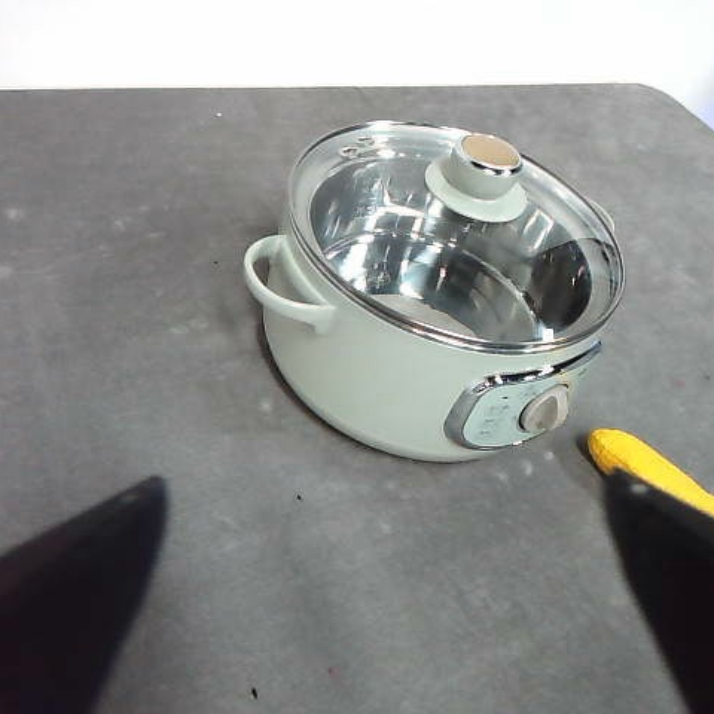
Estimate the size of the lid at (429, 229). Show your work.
Real size ~ 23.5 cm
Edges: (290, 195), (622, 278)
Apparent size = sqrt((622 - 290)**2 + (278 - 195)**2) = 342 px
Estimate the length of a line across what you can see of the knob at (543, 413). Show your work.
Real size ~ 3.5 cm
Edges: (521, 428), (567, 397)
Apparent size = sqrt((567 - 521)**2 + (428 - 397)**2) = 55 px
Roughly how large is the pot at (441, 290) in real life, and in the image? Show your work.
Real size ~ 21.5 cm
Edges: (285, 217), (587, 368)
Apparent size = sqrt((587 - 285)**2 + (368 - 217)**2) = 338 px
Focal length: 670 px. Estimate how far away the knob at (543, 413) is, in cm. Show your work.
Distance from the camera = focal length * real size / apparent size = 670 * 3.5 / 55 = 42.6 cm
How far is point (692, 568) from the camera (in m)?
0.103
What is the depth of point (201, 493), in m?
0.433
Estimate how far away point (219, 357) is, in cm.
51.0
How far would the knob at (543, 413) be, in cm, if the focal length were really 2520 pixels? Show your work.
Distance from the camera = focal length * real size / apparent size = 2520 * 3.5 / 55 = 160.4 cm
